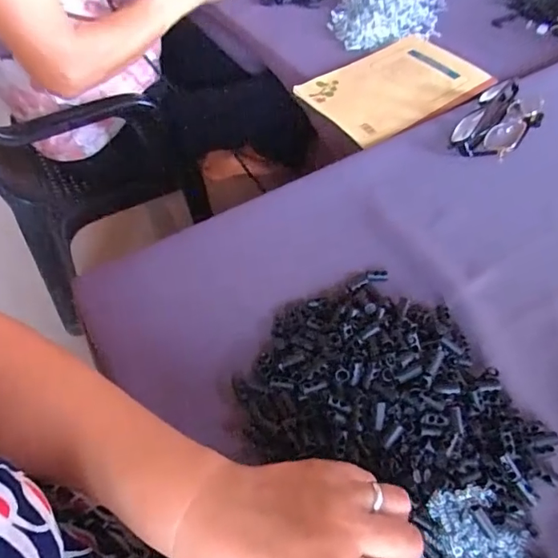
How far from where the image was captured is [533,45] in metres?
0.66

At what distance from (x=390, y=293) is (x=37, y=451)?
10.80 inches

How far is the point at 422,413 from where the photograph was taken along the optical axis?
321 millimetres

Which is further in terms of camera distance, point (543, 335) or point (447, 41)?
point (447, 41)

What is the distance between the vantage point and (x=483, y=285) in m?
0.41

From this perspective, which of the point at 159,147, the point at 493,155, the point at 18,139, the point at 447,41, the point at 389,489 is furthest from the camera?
the point at 159,147

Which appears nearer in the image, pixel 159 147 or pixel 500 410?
pixel 500 410

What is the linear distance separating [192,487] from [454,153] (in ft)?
1.38

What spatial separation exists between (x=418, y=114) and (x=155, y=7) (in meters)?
0.37

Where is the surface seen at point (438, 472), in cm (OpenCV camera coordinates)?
(10.3, 12.5, 30.6)

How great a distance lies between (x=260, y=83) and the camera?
87.3cm

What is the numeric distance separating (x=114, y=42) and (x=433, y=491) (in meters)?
0.59

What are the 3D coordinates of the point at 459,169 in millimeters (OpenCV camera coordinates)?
(189, -115, 496)

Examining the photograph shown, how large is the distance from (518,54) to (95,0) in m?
0.59

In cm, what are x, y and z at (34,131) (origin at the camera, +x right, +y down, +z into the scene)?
(-31.6, -19.2, 61.4)

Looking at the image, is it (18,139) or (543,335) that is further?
(18,139)

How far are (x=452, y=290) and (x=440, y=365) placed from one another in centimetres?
8.7

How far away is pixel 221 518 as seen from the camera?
0.812 ft

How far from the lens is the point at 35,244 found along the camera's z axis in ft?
2.80

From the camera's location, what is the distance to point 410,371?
0.33 m

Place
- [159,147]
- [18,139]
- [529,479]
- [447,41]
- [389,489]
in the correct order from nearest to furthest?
1. [389,489]
2. [529,479]
3. [18,139]
4. [447,41]
5. [159,147]

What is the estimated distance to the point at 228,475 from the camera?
0.883 feet

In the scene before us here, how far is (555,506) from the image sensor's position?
12.00 inches
